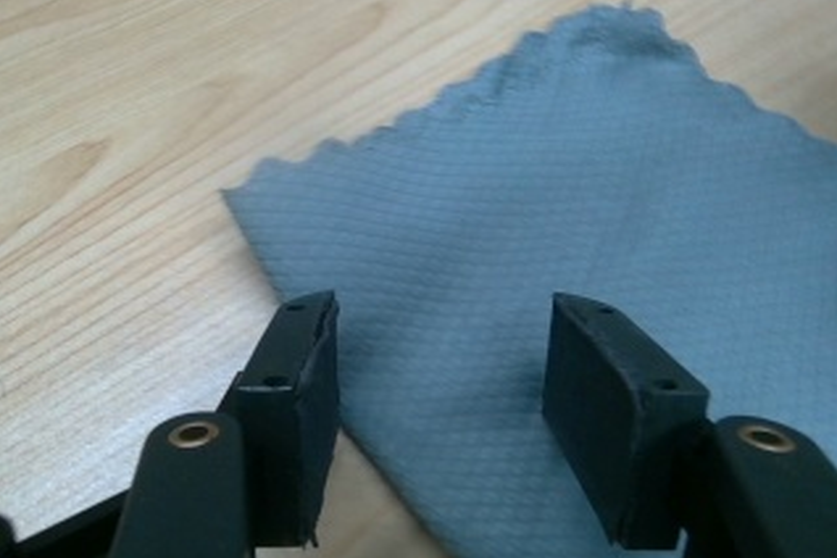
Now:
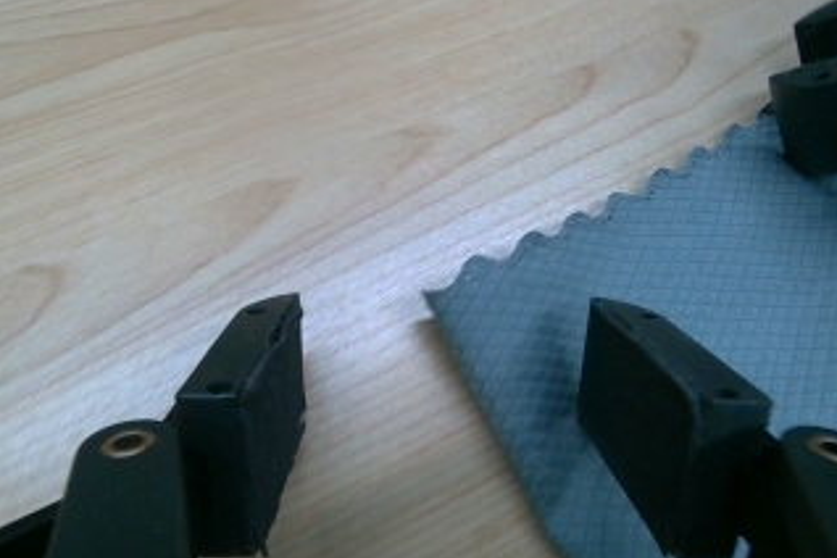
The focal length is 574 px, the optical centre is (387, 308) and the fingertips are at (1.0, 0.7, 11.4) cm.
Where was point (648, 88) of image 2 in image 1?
[436, 11]
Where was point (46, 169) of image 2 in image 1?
out of view
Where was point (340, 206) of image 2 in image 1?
[152, 153]
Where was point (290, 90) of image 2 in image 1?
[106, 65]
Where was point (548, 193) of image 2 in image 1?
[343, 112]
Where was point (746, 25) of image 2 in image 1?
out of view
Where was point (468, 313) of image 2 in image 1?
[261, 211]
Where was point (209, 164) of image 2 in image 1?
[32, 137]
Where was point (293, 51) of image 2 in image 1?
[108, 32]
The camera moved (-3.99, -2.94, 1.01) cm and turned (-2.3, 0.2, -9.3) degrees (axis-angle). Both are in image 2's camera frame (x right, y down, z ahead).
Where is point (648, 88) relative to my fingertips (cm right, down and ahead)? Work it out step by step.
In image 1: (436, 11)
Lens distortion: small
With the camera's turn undone = (436, 11) rotated by (2.3, -0.2, 9.3) degrees = (485, -7)
Shift in x = 485 − 648 = -163 px
Pixels from centre = 485 − 387 = 98 px
Depth = (focal length × move right − pixels from centre × move ahead) / shift = (574 × (-3.99) − 98 × 1.01) / (-163) = (-2290.26 − 98.98) / (-163) = -2389.24 / (-163) = 14.7 cm
Right of the camera = (x − centre x) × depth / focal length = (648 − 387) × 14.7 / 574 = 6.7 cm
Down from the camera = (y − centre y) × depth / focal length = (88 − 308) × 14.7 / 574 = -5.6 cm
From the fingertips = (right, down, depth) − fingertips = (6.7, -5.6, 14.7) − (1.0, 0.7, 11.4) = (5.7, -6.3, 3.3) cm
Between the fingers? no
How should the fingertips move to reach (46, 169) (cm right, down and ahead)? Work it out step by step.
In image 1: out of view, so can't triangulate
Depth ≈ 12.5 cm
Right of the camera = (x − centre x) × depth / focal length = (46 − 387) × 12.5 / 574 = -7.4 cm
Down from the camera = (y − centre y) × depth / focal length = (169 − 308) × 12.5 / 574 = -3.0 cm
From the fingertips = (right, down, depth) − fingertips = (-7.4, -3.0, 12.5) − (1.0, 0.7, 11.4) = (-8.4, -3.7, 1.1) cm
Between the fingers? no
